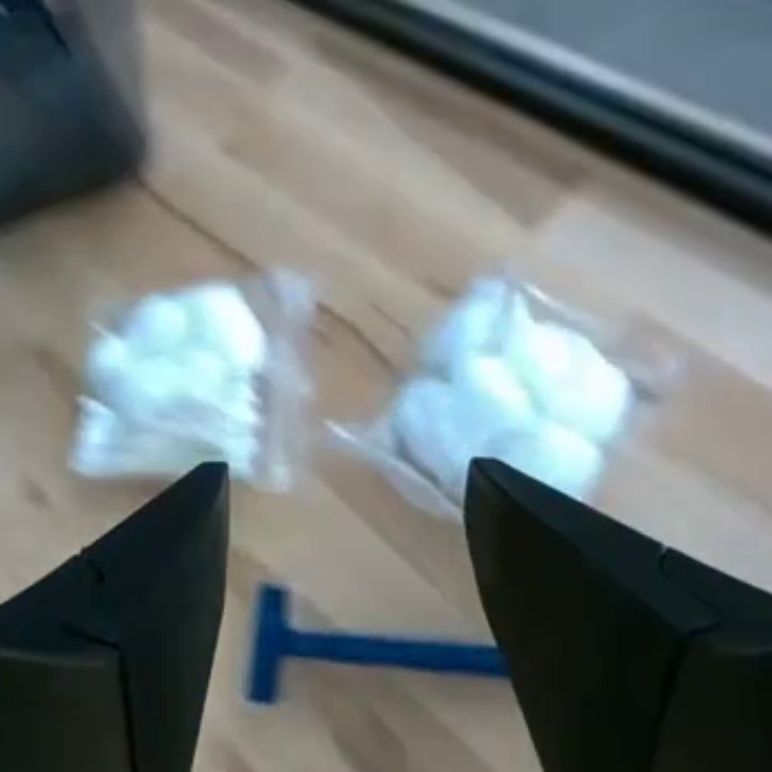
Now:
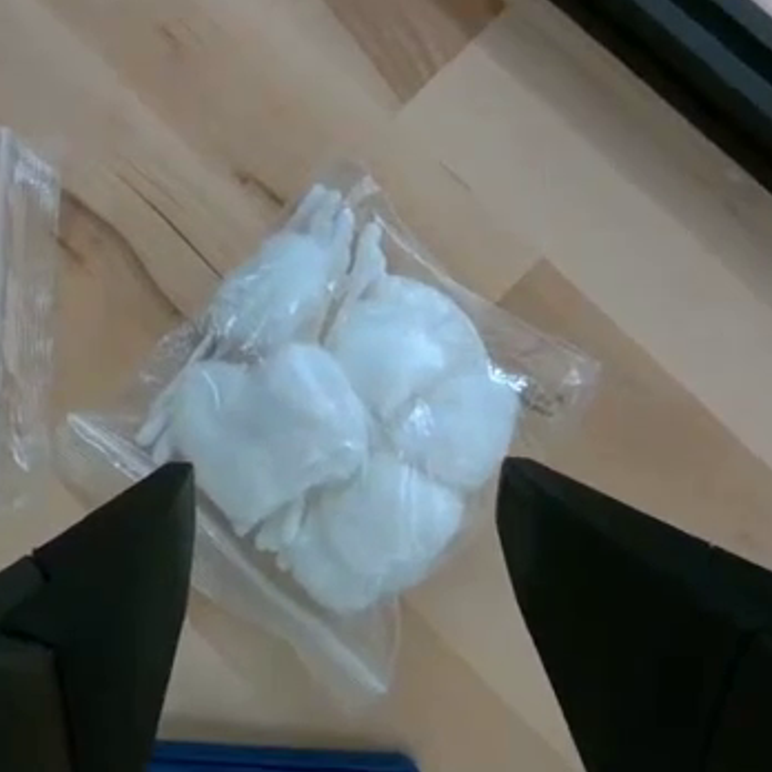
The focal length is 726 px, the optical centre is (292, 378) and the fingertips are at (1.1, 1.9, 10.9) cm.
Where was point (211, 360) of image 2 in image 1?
[417, 380]
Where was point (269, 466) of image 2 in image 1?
[462, 431]
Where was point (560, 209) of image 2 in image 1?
[648, 279]
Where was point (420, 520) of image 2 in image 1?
[568, 456]
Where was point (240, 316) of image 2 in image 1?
[437, 353]
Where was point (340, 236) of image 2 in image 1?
[499, 300]
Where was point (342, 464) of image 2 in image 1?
[512, 423]
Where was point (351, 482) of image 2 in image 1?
[518, 433]
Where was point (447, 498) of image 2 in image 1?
[584, 440]
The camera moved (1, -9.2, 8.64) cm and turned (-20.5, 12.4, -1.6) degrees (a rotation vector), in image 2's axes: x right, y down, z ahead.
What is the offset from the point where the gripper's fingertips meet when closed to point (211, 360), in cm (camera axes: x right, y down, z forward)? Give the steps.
In image 1: (417, 380)
Lens distortion: small
Corrected for the turn = (417, 380) rotated by (20.5, -12.4, 1.6) degrees = (264, 111)
Disparity in y = 111 - 360 = -249 px
Pixels from centre = 111 - 378 = -267 px
Depth = (focal length · move down - pixels from centre · move ahead) / disparity = (726 · (-9.2) - (-267) · 8.64) / (-249) = (-6679.2 - (-2306.88)) / (-249) = -4372.32 / (-249) = 17.6 cm
Right of the camera = (x - centre x) · depth / focal length = (211 - 292) · 17.6 / 726 = -2.0 cm
Down from the camera = (y - centre y) · depth / focal length = (360 - 378) · 17.6 / 726 = -0.4 cm
Offset = (right, down, depth) - fingertips = (-2.0, -0.4, 17.6) - (1.1, 1.9, 10.9) = (-3.1, -2.3, 6.7) cm
Between the fingers? no
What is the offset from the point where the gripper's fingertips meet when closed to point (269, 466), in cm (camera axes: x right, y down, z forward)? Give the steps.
In image 1: (462, 431)
Lens distortion: small
Corrected for the turn = (462, 431) rotated by (20.5, -12.4, 1.6) degrees = (306, 169)
Disparity in y = 169 - 466 = -297 px
Pixels from centre = 169 - 378 = -209 px
Depth = (focal length · move down - pixels from centre · move ahead) / disparity = (726 · (-9.2) - (-209) · 8.64) / (-297) = (-6679.2 - (-1805.76)) / (-297) = -4873.44 / (-297) = 16.4 cm
Right of the camera = (x - centre x) · depth / focal length = (269 - 292) · 16.4 / 726 = -0.5 cm
Down from the camera = (y - centre y) · depth / focal length = (466 - 378) · 16.4 / 726 = 2.0 cm
Offset = (right, down, depth) - fingertips = (-0.5, 2.0, 16.4) - (1.1, 1.9, 10.9) = (-1.6, 0.1, 5.5) cm
Between the fingers? no
